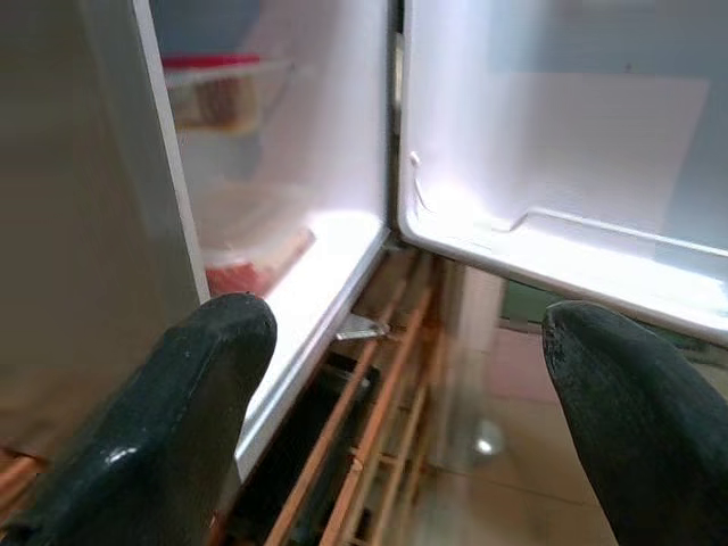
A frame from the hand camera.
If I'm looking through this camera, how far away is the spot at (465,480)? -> 100.2 cm.
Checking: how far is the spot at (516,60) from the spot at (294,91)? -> 23.7 cm.
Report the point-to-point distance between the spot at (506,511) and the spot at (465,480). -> 10.0 cm.
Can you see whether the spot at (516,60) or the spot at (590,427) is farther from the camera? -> The spot at (516,60).
